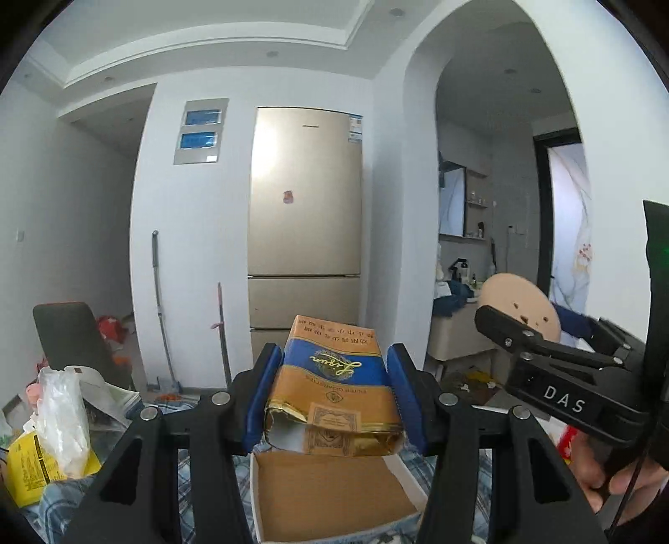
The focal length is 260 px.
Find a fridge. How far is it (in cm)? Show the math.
Position in the image: (305, 212)
Endpoints: (248, 234), (361, 237)
Size in the image = sqrt((361 - 248)^2 + (237 - 234)^2) = 113 px
Real size ≈ 51.3 cm
Distance = focal length * real size / size in the image = 260 * 51.3 / 113 = 118.0 cm
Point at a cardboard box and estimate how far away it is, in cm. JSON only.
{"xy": [303, 497], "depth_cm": 29.6}
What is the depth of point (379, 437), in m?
0.08
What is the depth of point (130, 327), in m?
2.56
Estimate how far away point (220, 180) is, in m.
1.44
